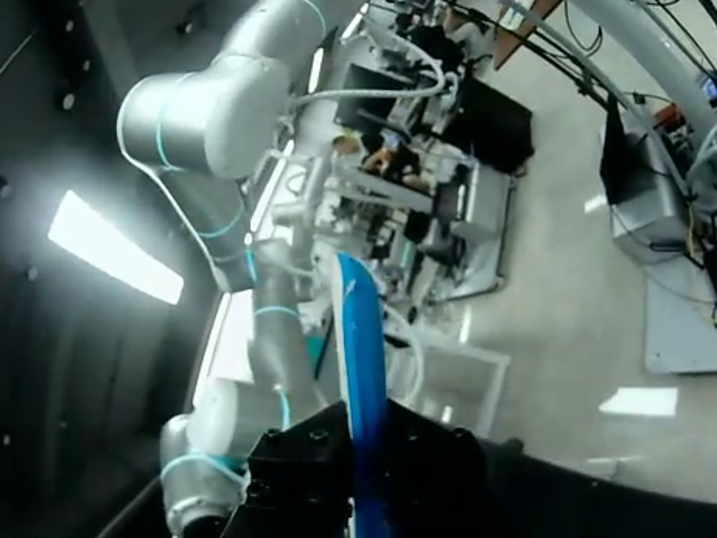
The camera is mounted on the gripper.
Prompt: What's the depth to the surface at 279,83?
Response: 31.8cm or so.

Prompt: Depth to the surface at 594,120, please.
Response: Somewhere near 120.0cm.

Prompt: Which is more close to camera, the surface at 534,415 or the surface at 433,19?
Response: It looks like the surface at 534,415 is nearer.

